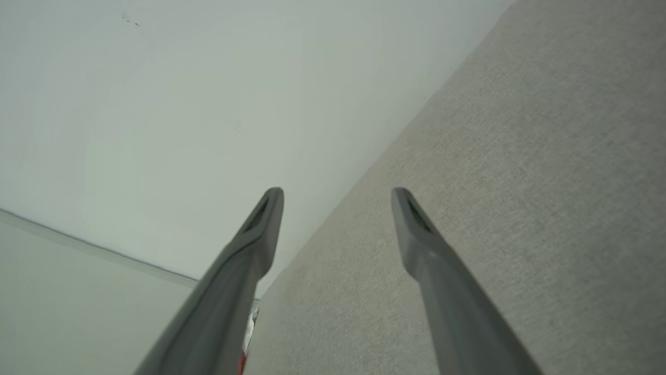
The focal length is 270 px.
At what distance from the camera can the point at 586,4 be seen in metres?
0.206

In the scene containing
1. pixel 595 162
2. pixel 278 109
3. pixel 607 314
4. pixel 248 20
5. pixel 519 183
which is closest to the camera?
pixel 607 314

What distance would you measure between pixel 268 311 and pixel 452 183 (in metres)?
0.504

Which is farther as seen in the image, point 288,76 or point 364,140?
point 364,140

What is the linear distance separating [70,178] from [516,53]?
1041mm

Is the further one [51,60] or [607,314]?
[51,60]

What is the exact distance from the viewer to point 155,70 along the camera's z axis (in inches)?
21.53

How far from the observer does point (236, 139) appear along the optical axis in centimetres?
63.7

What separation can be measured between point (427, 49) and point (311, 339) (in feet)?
1.703

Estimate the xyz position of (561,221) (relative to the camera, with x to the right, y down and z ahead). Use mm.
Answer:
(137, 21, 158)

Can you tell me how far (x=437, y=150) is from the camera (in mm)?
297

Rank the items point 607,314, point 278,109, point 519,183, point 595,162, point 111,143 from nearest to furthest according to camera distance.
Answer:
point 607,314 < point 595,162 < point 519,183 < point 278,109 < point 111,143

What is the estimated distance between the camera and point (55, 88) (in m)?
0.572

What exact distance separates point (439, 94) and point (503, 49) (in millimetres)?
99

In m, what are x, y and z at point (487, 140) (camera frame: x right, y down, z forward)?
(0.137, -0.042, 0.237)

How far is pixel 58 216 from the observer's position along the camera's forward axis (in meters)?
0.824

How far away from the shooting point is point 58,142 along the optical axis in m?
0.660

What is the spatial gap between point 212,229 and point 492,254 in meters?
0.803

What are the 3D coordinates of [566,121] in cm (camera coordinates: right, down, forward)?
(16.1, -4.5, 18.0)

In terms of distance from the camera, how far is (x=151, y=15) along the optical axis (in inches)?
19.03

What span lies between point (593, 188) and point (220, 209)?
2.570 ft

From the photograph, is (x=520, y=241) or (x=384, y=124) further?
(x=384, y=124)

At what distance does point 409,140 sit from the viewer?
37.5 cm
